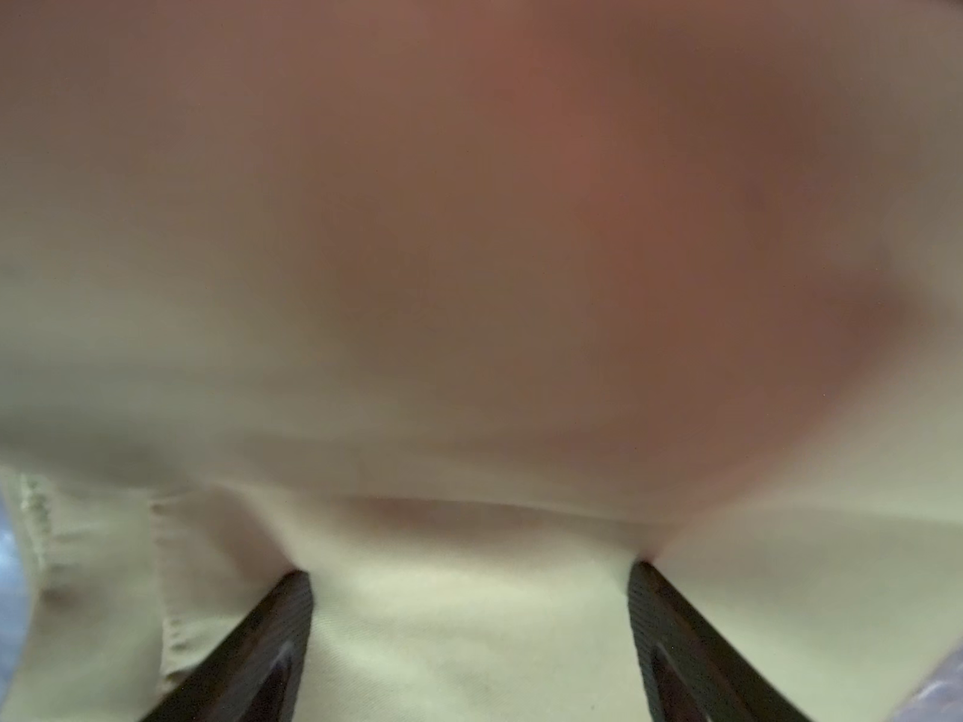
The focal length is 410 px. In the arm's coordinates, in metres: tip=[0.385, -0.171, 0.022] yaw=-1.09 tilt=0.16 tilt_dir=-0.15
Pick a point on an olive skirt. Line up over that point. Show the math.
Olive skirt: at (460, 638)
Where the gripper would land: (469, 574)
Error right in the image ≈ -0.003 m
Error up in the image ≈ -0.019 m
Image right, in the arm's axes = (cos(yaw), sin(yaw)) = (cos(-1.09), sin(-1.09)) = (0.462, -0.887)
Image up, in the arm's axes = (-sin(yaw), cos(yaw)) = (0.887, 0.462)
Move = error right × image right + error up × image up = -0.003 × (0.462, -0.887) + (-0.019) × (0.887, 0.462) = (-0.018, -0.006) m
Goal = tip + move = (0.385, -0.171) + (-0.018, -0.006) = (0.367, -0.177) m
Length of the move = √((-0.018)² + (-0.006)²) = 0.019 m
Lined up before the move (within 0.02 m)? 0.019 < 0.02, so yes
